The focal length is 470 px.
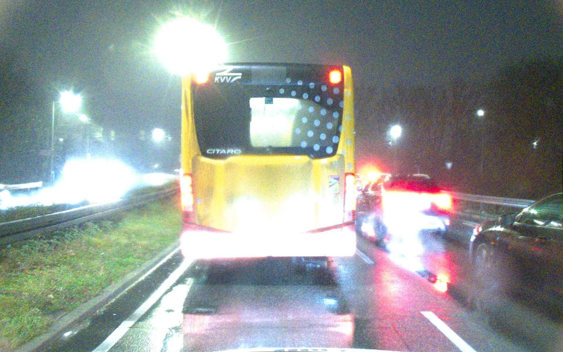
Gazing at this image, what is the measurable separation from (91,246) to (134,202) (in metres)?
5.03

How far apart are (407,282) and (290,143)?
2.58m

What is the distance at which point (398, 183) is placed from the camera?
11.2 metres

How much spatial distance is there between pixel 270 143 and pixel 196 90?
1.25 metres

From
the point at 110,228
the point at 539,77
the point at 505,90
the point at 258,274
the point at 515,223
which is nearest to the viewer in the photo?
the point at 515,223

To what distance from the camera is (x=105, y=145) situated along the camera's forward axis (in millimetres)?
68056

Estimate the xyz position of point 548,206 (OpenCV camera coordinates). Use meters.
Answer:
(3.09, 0.38, 5.59)

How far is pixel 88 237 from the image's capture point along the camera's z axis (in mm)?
8869

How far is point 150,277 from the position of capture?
7192mm

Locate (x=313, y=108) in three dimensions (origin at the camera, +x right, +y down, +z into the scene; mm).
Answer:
(383, -858, 6551)

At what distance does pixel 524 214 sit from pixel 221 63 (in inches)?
171

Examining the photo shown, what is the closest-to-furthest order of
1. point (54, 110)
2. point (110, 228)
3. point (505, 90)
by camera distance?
point (110, 228) → point (505, 90) → point (54, 110)

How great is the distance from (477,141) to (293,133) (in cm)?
3396

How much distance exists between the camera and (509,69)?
1404 inches

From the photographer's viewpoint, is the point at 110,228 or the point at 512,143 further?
the point at 512,143

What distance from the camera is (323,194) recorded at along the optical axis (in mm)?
6571

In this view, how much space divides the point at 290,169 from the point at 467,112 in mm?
34477

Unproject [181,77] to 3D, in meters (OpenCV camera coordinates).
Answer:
(-1.41, -1.23, 6.42)

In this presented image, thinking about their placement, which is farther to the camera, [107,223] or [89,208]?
[107,223]

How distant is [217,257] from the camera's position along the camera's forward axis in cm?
649

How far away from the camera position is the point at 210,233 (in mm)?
6485

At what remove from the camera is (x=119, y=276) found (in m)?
6.72

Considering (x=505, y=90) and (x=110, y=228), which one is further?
(x=505, y=90)
